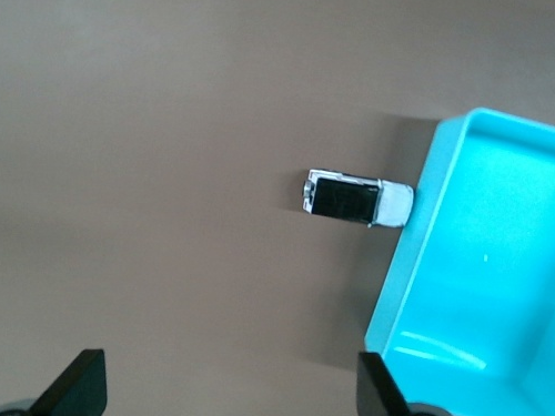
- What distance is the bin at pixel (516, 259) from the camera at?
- About 542 mm
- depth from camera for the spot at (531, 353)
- About 567 mm
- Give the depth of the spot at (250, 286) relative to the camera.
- About 554 mm
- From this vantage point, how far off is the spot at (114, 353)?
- About 575 mm
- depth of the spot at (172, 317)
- About 564 mm
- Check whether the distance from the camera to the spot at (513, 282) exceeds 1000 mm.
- No
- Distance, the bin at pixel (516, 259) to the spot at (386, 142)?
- About 221 mm
